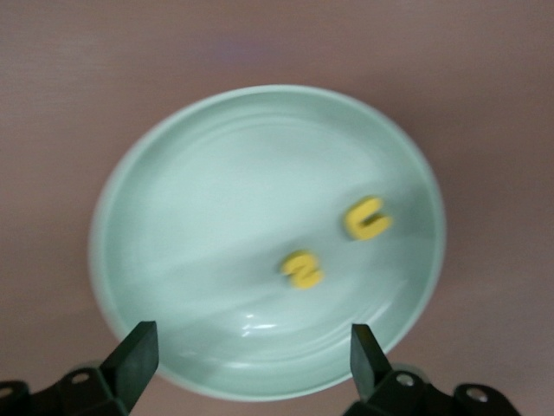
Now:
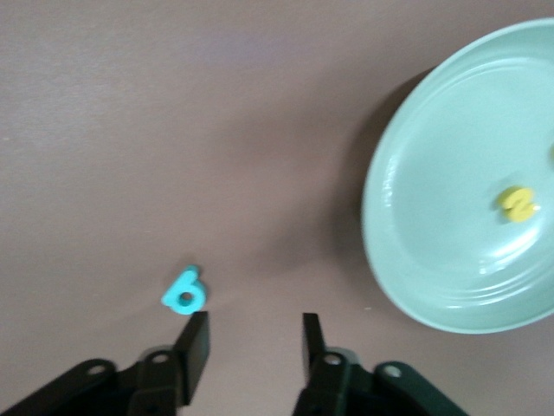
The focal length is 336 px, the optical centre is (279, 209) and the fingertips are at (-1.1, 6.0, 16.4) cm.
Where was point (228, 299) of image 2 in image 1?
out of view
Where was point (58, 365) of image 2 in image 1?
out of view
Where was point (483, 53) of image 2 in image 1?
[245, 109]
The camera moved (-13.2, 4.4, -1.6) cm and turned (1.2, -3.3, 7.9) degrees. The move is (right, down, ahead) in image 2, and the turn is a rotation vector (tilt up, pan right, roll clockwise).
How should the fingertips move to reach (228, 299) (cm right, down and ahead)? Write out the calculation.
Same point in image 1: out of view, so can't triangulate
Depth by eye: about 23.6 cm
Right of the camera = (x - centre x) * depth / focal length = (228 - 279) * 23.6 / 336 = -3.6 cm
Down from the camera = (y - centre y) * depth / focal length = (299 - 209) * 23.6 / 336 = 6.3 cm
Offset = (right, down, depth) - fingertips = (-3.6, 6.3, 23.6) - (-1.1, 6.0, 16.4) = (-2.5, 0.3, 7.2) cm
Between the fingers? no
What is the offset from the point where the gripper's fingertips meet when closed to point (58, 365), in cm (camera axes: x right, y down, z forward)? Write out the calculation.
Same point in image 1: out of view, so can't triangulate
Depth by eye: about 23.7 cm
Right of the camera: about -15.8 cm
Down from the camera: about 11.1 cm
Offset = (right, down, depth) - fingertips = (-15.8, 11.1, 23.7) - (-1.1, 6.0, 16.4) = (-14.7, 5.1, 7.3) cm
Between the fingers? no
